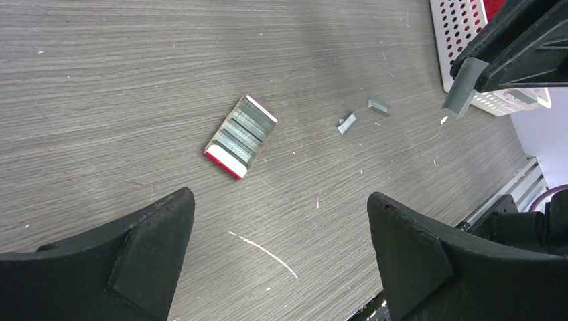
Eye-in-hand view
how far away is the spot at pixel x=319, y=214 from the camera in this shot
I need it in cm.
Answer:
29.2 centimetres
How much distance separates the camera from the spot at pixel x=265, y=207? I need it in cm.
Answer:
26.2 centimetres
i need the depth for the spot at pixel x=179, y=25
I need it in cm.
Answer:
25.7 centimetres
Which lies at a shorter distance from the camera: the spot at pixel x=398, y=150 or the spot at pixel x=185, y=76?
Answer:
The spot at pixel x=185, y=76
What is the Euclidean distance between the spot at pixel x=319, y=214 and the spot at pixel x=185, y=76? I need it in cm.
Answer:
18.1 centimetres
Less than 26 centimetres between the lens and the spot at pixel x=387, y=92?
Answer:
No
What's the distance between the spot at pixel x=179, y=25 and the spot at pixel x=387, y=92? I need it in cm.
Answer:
27.9 centimetres
